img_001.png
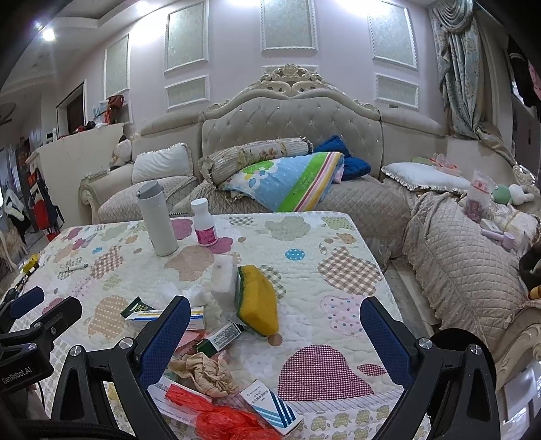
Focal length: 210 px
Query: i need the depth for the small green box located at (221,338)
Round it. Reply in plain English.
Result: Approximately 10 in.
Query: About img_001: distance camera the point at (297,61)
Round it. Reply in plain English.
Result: 51 in.
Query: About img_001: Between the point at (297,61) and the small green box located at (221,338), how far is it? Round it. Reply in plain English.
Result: Just about 78 in.
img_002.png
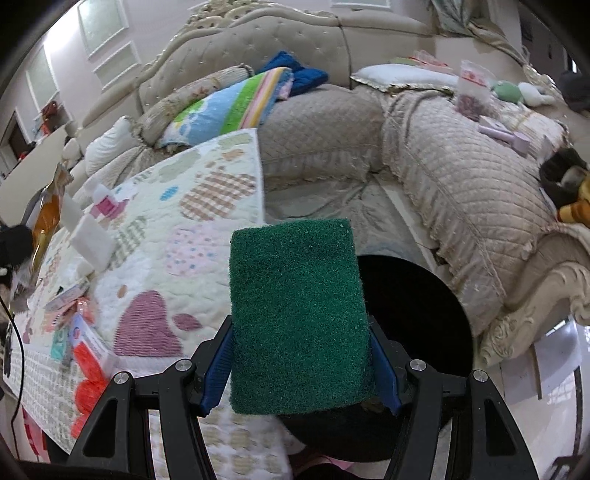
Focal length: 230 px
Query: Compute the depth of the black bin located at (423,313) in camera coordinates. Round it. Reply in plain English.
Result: Its depth is about 9 in.
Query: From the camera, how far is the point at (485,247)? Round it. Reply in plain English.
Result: The point at (485,247) sits about 17 in away.
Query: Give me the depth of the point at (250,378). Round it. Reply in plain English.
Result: Around 4 in.
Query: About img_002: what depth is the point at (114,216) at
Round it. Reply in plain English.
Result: The depth is 15 in.
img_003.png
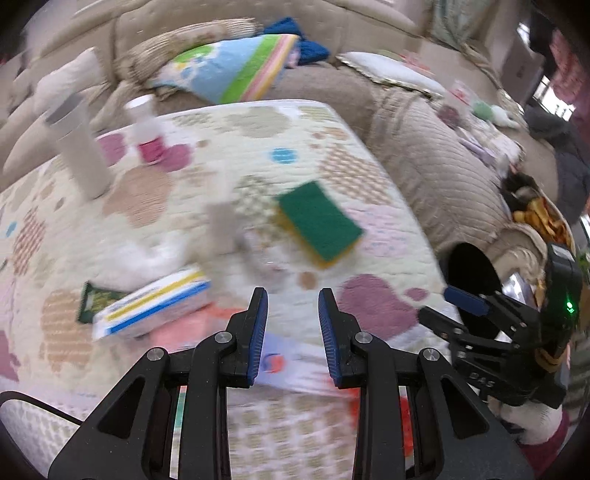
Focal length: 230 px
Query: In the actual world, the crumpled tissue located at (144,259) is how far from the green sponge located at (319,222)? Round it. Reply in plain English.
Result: It's about 8 in.
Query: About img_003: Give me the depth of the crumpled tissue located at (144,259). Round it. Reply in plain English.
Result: It's about 8 in away.
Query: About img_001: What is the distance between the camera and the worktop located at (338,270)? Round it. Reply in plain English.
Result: 15 in.
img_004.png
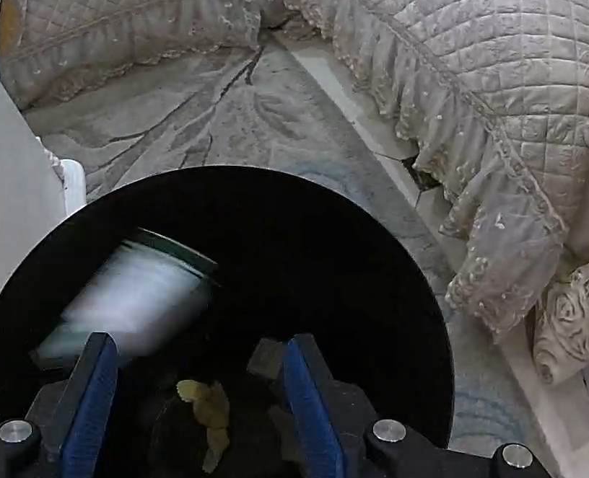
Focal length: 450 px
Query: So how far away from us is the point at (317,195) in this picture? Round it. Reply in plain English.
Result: Close to 8 in.
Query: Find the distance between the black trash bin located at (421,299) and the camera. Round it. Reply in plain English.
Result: Around 7 in.
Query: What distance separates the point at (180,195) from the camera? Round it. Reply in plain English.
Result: 8 in.
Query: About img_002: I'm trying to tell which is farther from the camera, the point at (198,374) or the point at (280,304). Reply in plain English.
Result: It would be the point at (280,304).
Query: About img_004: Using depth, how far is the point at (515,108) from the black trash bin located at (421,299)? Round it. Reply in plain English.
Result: Straight line: 16 in.
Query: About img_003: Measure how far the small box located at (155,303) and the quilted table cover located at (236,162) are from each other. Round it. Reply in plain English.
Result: 9 in
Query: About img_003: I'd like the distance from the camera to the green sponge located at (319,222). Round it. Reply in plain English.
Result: The camera is 10 in from the green sponge located at (319,222).
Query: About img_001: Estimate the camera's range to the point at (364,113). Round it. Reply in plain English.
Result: Around 53 in.
